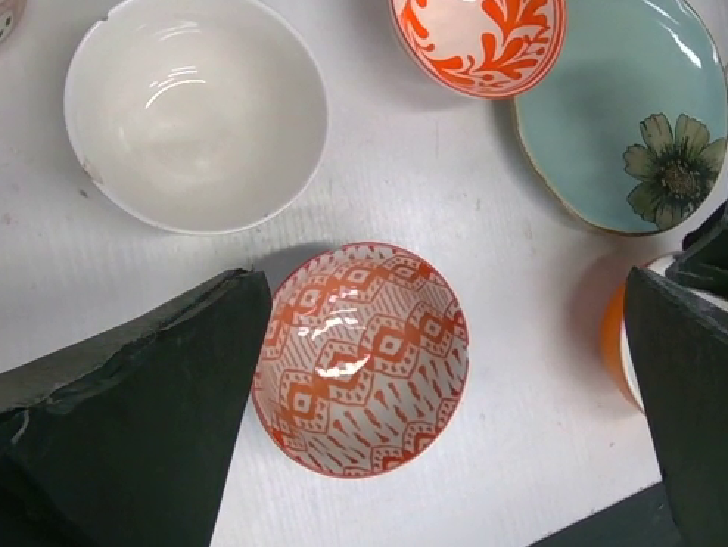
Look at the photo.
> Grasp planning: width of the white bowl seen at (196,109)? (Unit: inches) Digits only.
4.5
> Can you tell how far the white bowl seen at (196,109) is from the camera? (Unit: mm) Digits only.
337
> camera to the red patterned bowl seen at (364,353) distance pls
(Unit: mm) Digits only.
367
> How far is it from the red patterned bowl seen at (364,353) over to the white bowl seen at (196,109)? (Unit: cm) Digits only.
16.2
